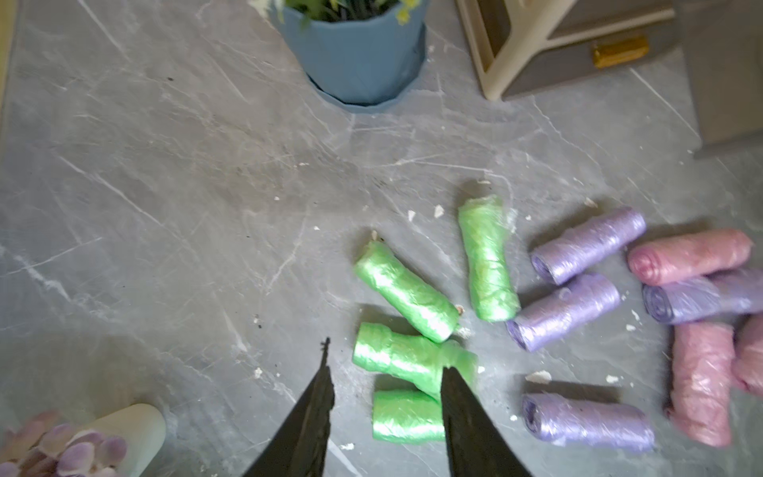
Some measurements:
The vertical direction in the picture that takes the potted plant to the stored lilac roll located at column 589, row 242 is down.
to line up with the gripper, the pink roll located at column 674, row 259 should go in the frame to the left.
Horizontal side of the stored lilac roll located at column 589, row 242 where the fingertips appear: left
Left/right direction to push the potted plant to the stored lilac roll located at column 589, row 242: right.
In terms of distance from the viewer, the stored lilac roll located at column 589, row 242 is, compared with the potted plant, farther.
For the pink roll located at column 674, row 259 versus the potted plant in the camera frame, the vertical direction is down.
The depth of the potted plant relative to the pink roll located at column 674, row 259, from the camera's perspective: closer.
